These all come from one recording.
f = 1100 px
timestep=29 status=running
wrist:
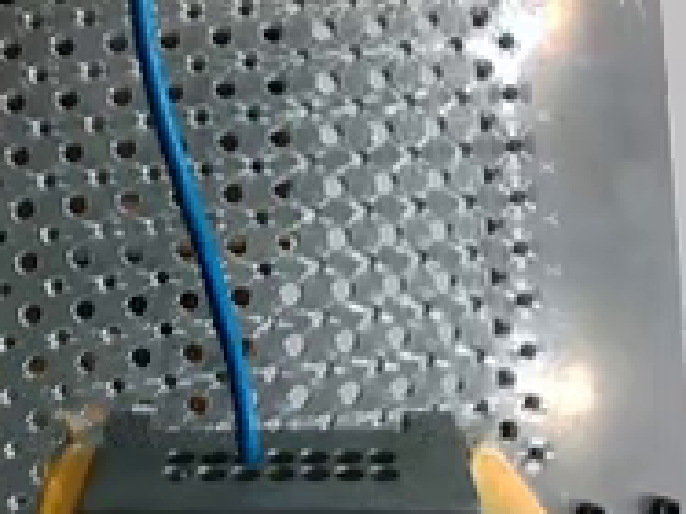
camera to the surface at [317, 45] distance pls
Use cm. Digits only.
43.1
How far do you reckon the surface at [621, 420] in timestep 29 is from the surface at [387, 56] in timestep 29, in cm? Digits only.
16.8
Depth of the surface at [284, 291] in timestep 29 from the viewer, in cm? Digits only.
42.5
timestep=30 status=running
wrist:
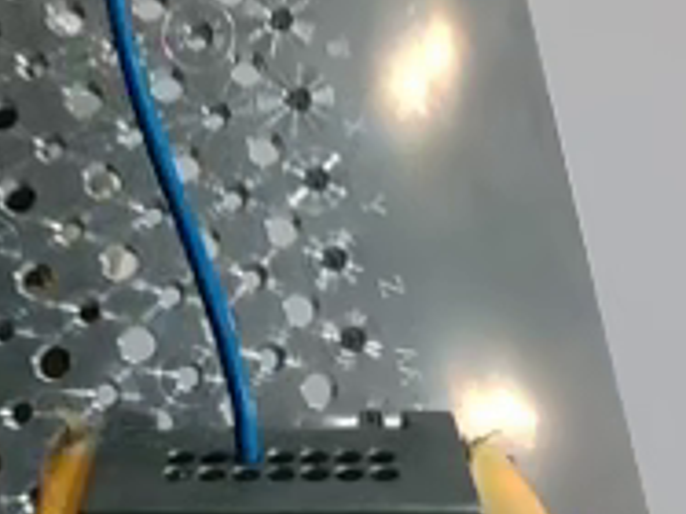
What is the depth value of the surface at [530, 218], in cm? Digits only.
27.6
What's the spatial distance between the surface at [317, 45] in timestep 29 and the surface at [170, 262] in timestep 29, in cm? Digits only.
10.0
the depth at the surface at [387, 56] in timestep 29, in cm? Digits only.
43.4
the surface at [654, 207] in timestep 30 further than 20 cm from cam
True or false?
true
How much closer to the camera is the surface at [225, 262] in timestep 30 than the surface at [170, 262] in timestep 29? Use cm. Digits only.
15.8
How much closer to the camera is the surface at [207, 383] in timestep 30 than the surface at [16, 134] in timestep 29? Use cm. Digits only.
15.8
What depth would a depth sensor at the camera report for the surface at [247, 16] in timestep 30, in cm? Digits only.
27.1
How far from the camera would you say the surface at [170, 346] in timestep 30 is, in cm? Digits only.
25.6
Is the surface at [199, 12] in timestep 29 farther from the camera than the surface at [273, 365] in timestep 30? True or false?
true
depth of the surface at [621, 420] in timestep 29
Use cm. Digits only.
43.8
